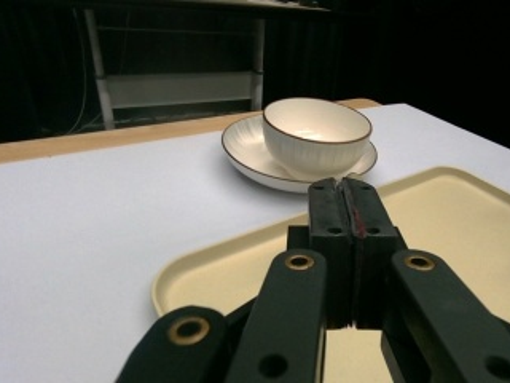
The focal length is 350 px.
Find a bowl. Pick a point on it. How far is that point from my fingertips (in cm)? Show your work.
Where the fingertips would meet: at (334, 214), depth ≈ 11.4 cm
Bowl: at (317, 131), depth ≈ 40.5 cm
Ahead = object depth − fingertip depth = 40.5 − 11.4 = 29.1 cm
Right of the fingertips ≈ 0.6 cm
Down from the fingertips ≈ -7.8 cm
Distance = √(ahead² + right² + down²) = √(29.1² + 0.6² + (-7.8)²) = 30.1 cm
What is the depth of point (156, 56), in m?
1.599
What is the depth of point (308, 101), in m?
0.406
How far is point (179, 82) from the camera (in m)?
1.679
